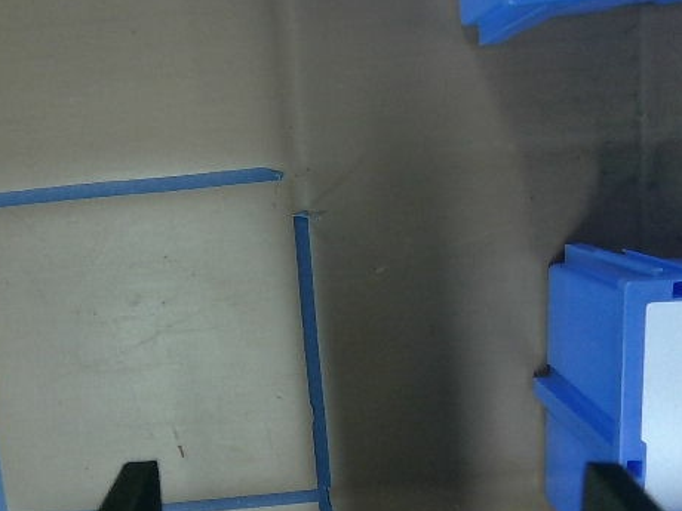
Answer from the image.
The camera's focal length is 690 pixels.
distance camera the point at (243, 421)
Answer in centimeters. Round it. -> approx. 49 centimeters
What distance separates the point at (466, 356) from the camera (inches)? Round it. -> approx. 20 inches
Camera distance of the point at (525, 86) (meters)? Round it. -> approx. 0.47 meters
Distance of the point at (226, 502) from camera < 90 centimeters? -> yes
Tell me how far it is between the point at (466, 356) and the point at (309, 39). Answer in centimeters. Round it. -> approx. 25 centimeters
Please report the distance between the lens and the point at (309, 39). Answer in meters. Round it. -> approx. 0.46 meters
